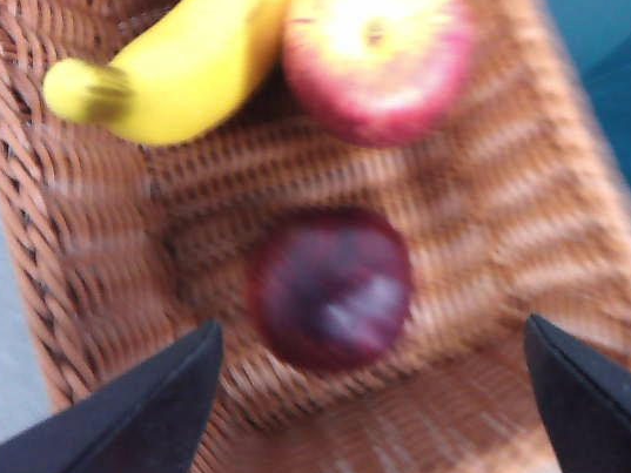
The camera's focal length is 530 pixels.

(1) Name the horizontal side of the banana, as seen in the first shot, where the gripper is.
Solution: Right
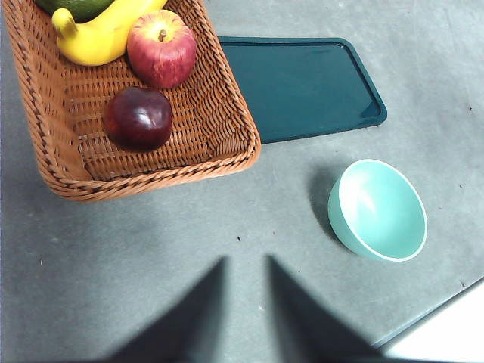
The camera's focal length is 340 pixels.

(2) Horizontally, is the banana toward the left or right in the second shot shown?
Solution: Left
